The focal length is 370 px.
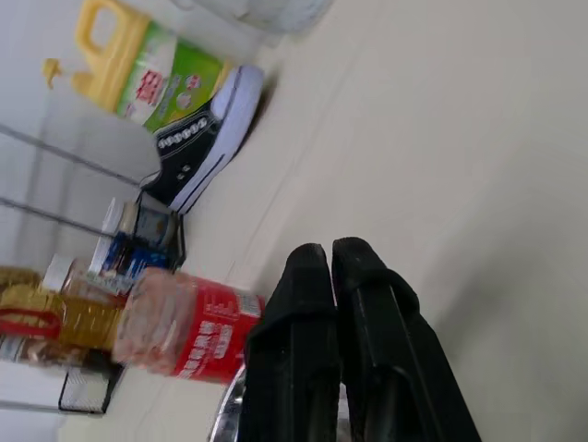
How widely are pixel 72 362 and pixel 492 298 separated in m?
0.593

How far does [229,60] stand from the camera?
534mm

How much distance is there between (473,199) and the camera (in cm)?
14.1

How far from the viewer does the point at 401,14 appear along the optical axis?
246 mm

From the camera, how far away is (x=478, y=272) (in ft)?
0.416

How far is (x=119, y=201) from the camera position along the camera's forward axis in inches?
21.57

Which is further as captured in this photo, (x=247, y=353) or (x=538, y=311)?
(x=538, y=311)

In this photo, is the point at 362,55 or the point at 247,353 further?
the point at 362,55

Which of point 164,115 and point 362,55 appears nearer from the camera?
point 362,55

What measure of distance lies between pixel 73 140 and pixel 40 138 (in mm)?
50

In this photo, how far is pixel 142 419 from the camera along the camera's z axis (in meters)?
0.395

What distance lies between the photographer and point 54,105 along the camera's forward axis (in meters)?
0.574

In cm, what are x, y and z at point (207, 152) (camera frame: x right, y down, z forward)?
(-10.9, -8.7, 45.8)

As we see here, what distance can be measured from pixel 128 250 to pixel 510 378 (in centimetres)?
46.8

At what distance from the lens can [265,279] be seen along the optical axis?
266 millimetres

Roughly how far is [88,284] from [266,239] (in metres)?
0.379

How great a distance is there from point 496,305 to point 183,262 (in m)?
0.424

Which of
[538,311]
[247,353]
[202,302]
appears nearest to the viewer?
[247,353]

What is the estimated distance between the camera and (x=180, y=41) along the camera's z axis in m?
0.496

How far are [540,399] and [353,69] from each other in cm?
24.3

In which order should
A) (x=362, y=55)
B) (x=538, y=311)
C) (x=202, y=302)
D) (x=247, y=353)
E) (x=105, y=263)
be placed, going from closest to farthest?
(x=247, y=353)
(x=538, y=311)
(x=202, y=302)
(x=362, y=55)
(x=105, y=263)

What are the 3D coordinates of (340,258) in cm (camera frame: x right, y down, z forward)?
(1.1, 0.9, 8.5)

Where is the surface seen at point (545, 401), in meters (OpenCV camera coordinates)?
(0.067, 0.048, 0.097)
